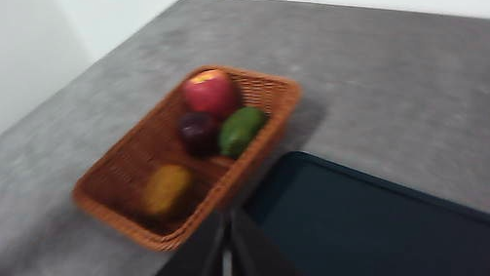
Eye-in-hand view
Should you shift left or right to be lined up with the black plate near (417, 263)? right
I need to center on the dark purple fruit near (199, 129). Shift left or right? left
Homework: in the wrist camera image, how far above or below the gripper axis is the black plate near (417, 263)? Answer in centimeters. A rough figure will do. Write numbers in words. twenty-one centimetres down
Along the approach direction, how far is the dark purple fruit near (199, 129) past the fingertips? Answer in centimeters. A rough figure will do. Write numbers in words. forty-two centimetres
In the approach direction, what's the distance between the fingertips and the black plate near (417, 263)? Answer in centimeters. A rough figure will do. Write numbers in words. twenty-four centimetres
